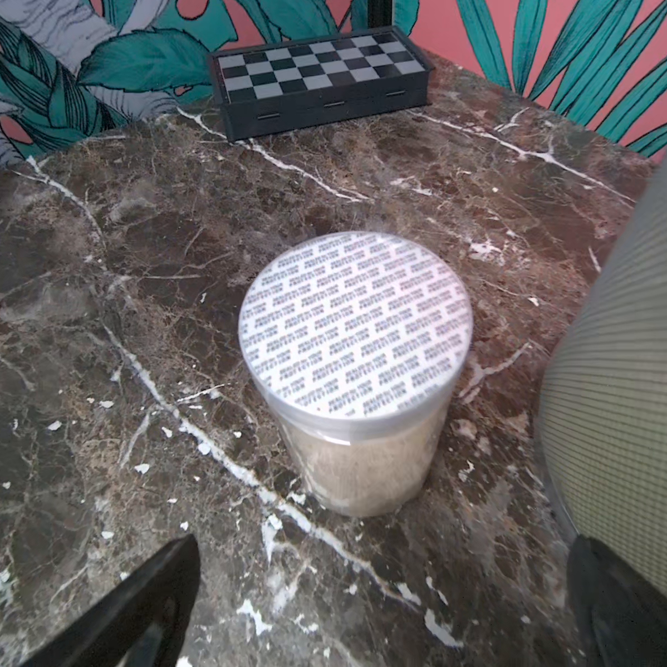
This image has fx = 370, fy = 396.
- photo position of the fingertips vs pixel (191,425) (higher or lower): lower
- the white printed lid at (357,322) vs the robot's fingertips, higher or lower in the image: higher
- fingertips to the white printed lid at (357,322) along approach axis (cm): 6
